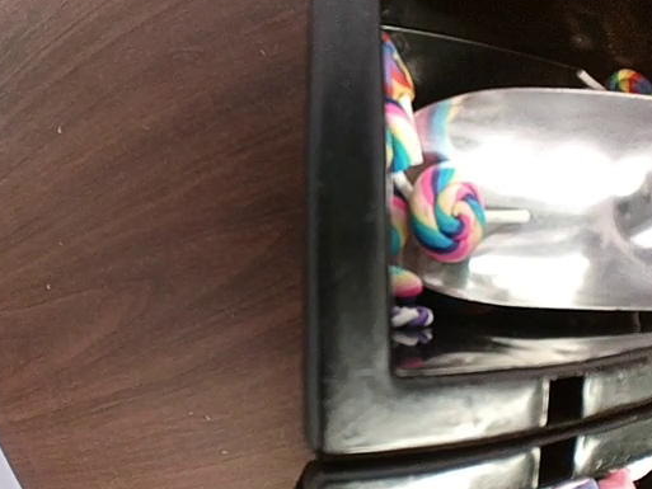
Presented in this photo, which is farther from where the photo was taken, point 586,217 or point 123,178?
point 123,178

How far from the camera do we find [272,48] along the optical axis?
188 millimetres

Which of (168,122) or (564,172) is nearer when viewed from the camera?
(564,172)

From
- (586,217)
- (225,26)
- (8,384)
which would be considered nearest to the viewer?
(586,217)

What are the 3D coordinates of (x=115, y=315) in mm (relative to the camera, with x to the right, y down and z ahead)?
(-109, 36, 201)

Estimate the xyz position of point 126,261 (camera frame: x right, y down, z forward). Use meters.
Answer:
(-0.100, 0.008, 0.199)

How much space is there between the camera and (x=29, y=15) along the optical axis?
205 millimetres

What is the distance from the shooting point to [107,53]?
198 mm

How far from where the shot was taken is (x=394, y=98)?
0.376 ft

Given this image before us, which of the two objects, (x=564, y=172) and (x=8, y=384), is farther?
(x=8, y=384)

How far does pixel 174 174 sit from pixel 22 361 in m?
0.155

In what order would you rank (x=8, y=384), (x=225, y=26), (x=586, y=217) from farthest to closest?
(x=8, y=384) → (x=225, y=26) → (x=586, y=217)

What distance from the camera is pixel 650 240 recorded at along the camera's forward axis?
0.099 m

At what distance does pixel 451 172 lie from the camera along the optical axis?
110 mm

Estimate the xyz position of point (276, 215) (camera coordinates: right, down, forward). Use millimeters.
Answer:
(-22, -13, 190)

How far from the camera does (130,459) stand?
0.204 m

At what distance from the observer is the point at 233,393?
0.195m

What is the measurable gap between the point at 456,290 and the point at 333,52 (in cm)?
7.5

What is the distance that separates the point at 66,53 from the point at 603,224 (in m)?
0.270

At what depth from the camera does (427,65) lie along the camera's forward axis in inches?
5.59

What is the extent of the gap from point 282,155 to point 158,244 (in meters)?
0.074

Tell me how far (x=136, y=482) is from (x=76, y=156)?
184 millimetres

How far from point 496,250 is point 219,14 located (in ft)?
0.572
